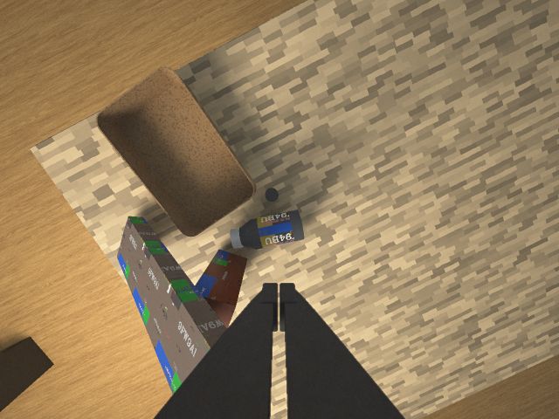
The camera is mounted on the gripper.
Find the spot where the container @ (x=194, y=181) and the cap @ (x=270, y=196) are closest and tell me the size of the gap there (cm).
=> 1.5 cm
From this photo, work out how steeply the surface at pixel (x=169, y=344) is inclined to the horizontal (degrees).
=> 45°
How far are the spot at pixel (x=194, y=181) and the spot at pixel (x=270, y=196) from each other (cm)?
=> 11.7 cm
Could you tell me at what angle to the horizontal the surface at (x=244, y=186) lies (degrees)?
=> 0°
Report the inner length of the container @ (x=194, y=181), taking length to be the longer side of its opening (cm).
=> 18.6 cm
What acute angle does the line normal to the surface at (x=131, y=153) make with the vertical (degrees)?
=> 89°
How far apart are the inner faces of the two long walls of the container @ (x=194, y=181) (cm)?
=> 11.5 cm
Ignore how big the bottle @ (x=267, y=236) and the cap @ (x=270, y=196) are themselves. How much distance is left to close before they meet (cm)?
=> 1.9 cm
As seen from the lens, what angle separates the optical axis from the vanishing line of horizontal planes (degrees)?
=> 80°
